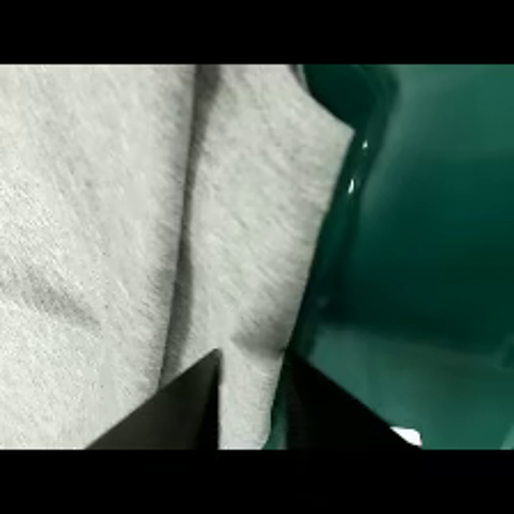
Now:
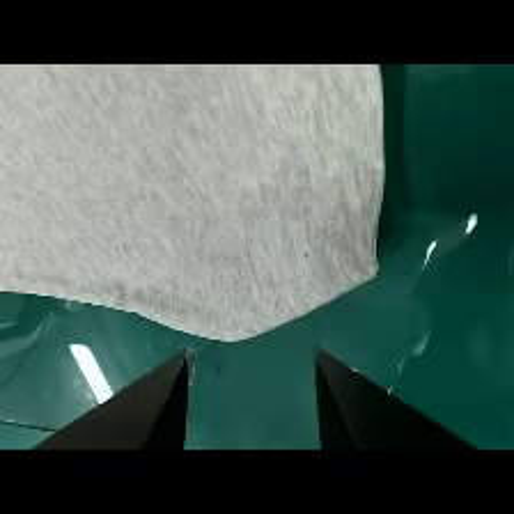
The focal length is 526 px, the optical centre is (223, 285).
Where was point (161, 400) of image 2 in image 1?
on the gripper
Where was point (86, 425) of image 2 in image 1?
on the gripper
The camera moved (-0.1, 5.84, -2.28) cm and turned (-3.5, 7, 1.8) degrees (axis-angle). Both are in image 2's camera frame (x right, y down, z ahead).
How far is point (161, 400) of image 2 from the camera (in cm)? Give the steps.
Match in image 1: it moves with the camera, so can't triangulate
Depth by eye ≈ 13.6 cm
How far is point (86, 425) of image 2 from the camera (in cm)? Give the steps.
Match in image 1: it moves with the camera, so can't triangulate
Depth by eye ≈ 11.7 cm
